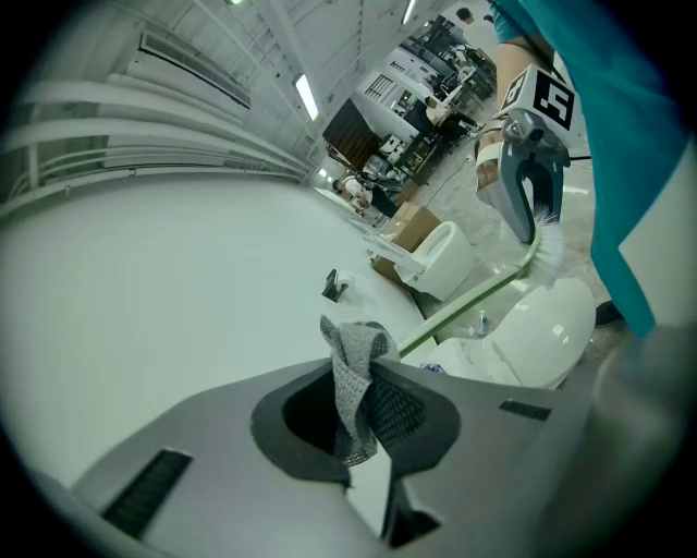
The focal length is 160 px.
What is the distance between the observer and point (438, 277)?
135.2 centimetres

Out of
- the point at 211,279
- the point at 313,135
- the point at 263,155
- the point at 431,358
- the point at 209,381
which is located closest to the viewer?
the point at 209,381

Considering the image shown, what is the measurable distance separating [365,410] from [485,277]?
1.67 metres

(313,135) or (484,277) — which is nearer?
(484,277)

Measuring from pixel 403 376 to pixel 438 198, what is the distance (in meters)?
3.26

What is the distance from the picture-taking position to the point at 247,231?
3.000 feet

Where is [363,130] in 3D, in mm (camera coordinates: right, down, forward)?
(454, -4203, 3711)

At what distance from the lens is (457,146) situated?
264.0 cm

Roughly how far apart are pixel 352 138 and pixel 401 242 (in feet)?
13.66

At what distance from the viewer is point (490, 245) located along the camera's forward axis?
50.38 inches

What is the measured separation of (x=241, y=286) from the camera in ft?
1.96

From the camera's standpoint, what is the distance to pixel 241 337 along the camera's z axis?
0.45m

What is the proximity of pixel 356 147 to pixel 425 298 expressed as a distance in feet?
15.35

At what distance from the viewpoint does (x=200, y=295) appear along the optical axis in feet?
1.48

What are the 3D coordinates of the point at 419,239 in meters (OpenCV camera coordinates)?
(0.751, -0.410, 1.598)

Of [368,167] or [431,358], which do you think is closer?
[431,358]

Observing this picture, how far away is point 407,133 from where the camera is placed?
10.138ft
